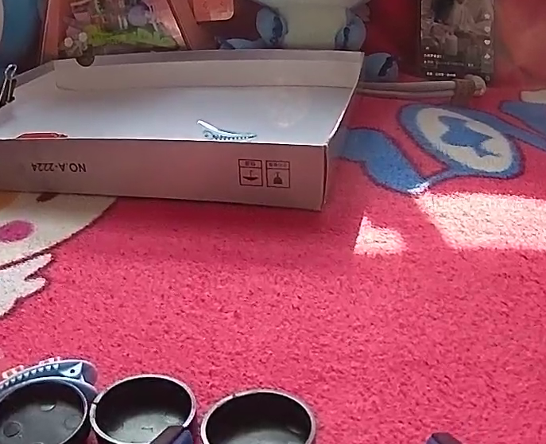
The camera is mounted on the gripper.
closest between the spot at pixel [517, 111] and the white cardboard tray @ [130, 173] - The white cardboard tray @ [130, 173]
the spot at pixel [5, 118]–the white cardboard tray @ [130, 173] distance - 23 cm
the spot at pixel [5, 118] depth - 47 cm
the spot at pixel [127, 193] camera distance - 32 cm
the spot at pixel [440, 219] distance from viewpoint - 29 cm
